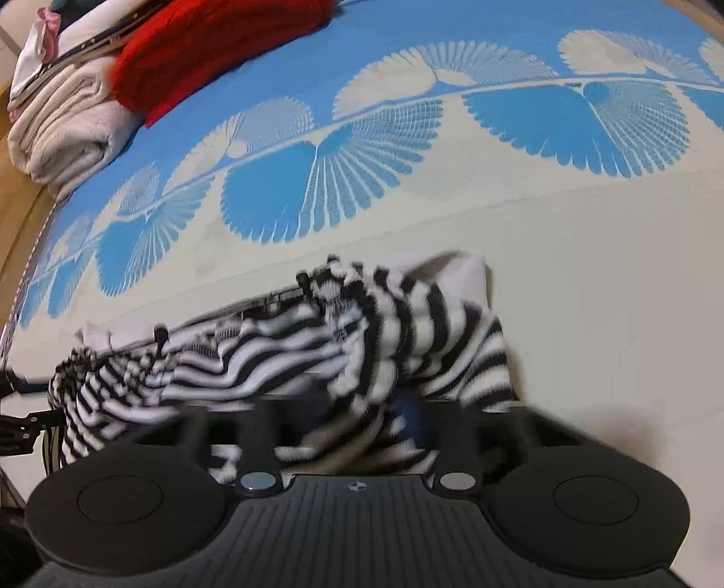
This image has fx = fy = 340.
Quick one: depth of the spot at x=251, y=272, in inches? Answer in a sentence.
The z-distance from the camera to the spot at x=251, y=272 is 10.7 inches.
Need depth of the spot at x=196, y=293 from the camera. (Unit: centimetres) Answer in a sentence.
The camera is separated from the spot at x=196, y=293 by 29.0 centimetres.
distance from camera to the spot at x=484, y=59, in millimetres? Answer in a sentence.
The distance between the lens and the spot at x=484, y=59 is 303 millimetres.
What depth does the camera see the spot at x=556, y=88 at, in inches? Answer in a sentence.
The z-distance from the camera to the spot at x=556, y=88 is 9.7 inches.
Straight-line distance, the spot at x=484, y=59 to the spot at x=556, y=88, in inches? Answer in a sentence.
From the spot at x=484, y=59 to the spot at x=556, y=88 it is 4.1 inches.
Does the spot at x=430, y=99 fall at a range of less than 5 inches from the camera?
Nope
